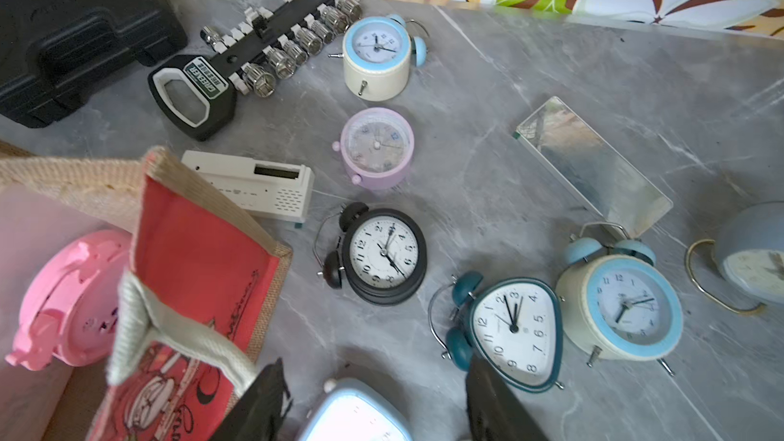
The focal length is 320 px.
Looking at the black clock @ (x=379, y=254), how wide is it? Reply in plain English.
Something like 86 millimeters.
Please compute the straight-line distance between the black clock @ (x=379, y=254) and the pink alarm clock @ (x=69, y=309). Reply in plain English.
About 249 millimeters, straight-line.
